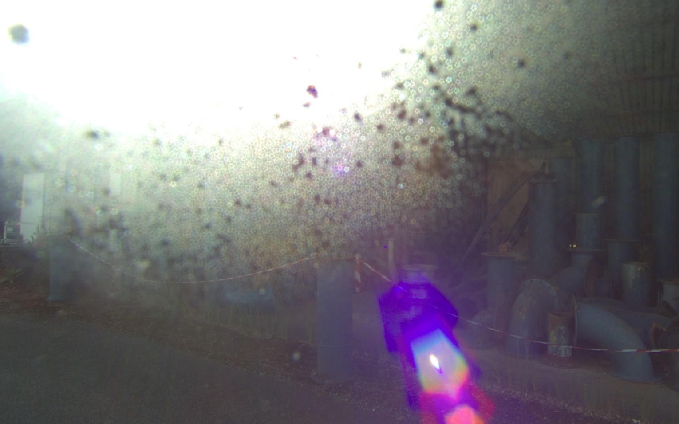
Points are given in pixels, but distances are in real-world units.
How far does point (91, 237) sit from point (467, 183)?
14.3 metres

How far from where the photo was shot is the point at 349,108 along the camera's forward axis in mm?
14661

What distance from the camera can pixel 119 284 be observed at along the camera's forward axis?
7.42 meters

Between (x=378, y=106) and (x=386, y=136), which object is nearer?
(x=378, y=106)

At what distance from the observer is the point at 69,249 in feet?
24.1

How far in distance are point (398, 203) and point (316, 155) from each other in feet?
17.2

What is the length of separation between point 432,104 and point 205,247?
29.8ft

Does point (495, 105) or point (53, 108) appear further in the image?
point (53, 108)

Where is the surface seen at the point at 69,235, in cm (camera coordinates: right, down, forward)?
(-432, 35, 723)

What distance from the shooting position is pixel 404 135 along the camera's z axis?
17115 millimetres

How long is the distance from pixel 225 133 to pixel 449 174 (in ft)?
33.0

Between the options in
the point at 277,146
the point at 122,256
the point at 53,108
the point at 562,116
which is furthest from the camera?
the point at 277,146

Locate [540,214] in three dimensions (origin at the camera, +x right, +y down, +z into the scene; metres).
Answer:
(2.85, 0.04, 6.02)

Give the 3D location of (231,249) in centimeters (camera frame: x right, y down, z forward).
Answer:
(-174, 57, 719)

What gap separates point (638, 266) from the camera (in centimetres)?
530

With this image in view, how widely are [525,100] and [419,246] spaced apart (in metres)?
5.51

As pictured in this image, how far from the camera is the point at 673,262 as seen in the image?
5.73 m

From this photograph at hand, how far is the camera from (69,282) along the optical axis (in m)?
7.39

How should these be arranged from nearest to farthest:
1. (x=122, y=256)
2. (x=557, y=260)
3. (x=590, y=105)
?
(x=557, y=260) < (x=122, y=256) < (x=590, y=105)

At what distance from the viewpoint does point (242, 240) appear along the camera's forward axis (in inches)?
270

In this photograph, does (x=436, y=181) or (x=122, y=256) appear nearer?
(x=122, y=256)

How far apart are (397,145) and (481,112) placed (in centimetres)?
573

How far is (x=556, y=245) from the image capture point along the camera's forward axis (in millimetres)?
5953
